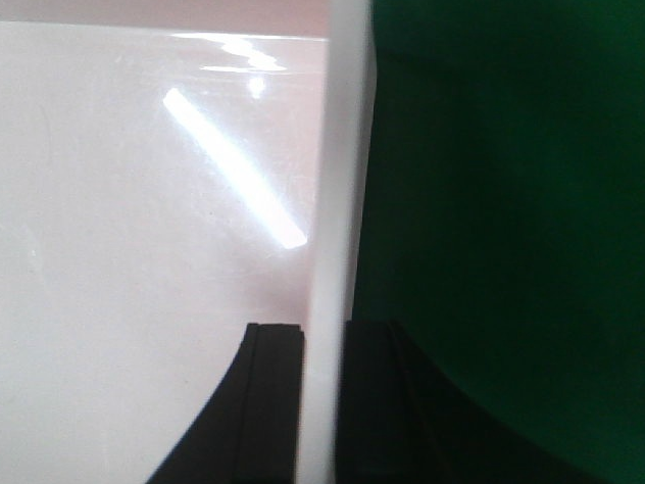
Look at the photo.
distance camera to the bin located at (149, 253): 201 mm
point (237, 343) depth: 200 mm
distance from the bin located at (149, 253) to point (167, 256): 8 mm
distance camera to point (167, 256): 200 mm
